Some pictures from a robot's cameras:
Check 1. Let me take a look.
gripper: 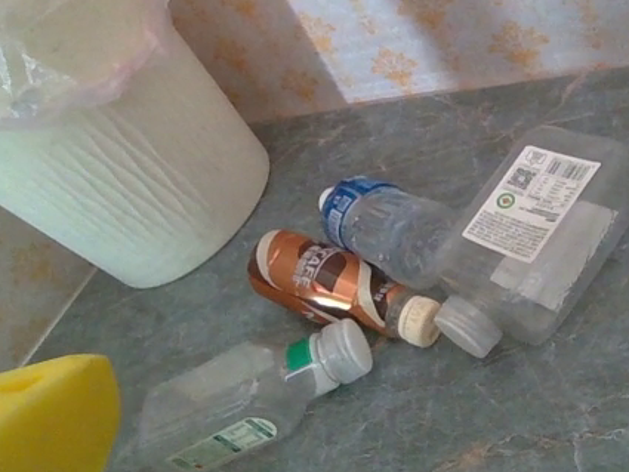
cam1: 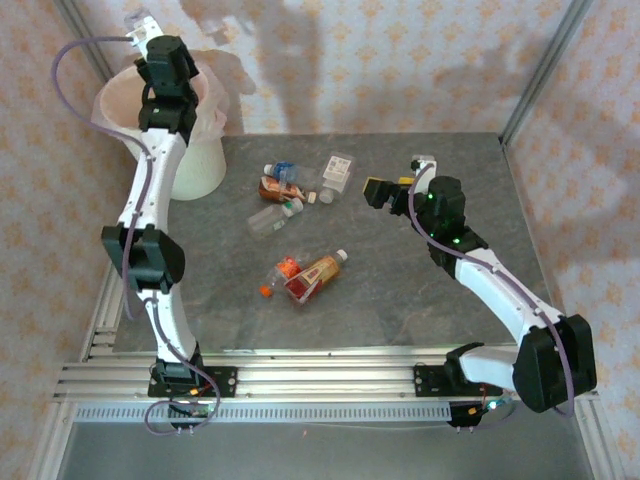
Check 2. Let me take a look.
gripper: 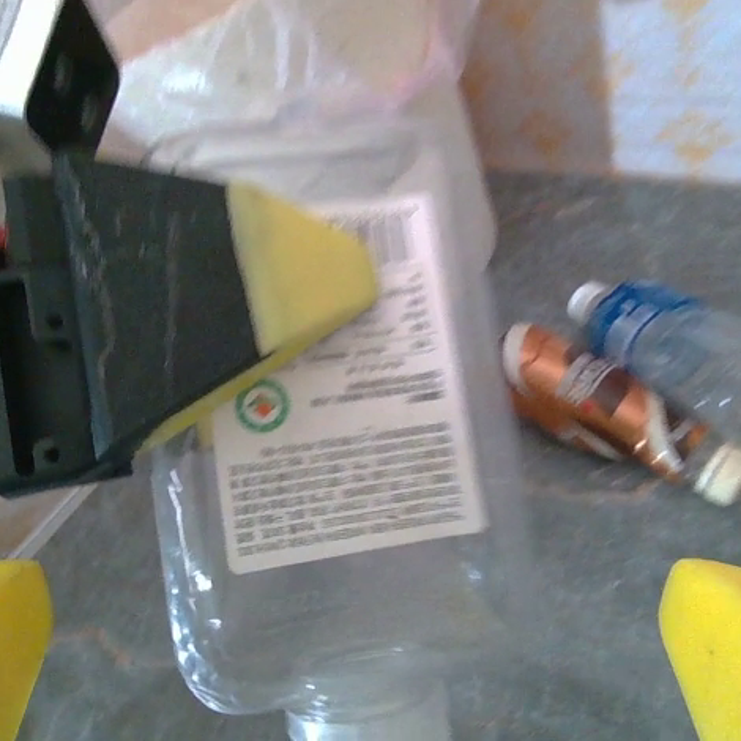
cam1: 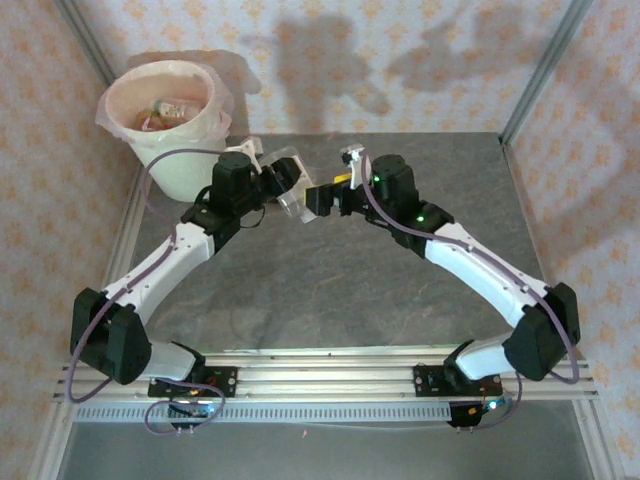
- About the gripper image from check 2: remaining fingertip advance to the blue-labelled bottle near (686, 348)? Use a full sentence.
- The blue-labelled bottle near (686, 348) lies ahead of the gripper tips, along the gripper axis, by 25.2 cm.
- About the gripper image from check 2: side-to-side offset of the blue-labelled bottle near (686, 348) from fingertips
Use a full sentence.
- Seen from the wrist camera, the blue-labelled bottle near (686, 348) is offset from the fingertips by 19.2 cm to the right.
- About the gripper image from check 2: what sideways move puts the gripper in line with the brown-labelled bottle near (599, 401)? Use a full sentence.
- Measured sideways from the fingers, the position of the brown-labelled bottle near (599, 401) is 14.8 cm to the right.
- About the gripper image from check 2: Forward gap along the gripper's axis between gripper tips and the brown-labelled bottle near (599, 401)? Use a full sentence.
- Depth-wise, along the approach, the brown-labelled bottle near (599, 401) lies in front of the fingers by 25.2 cm.
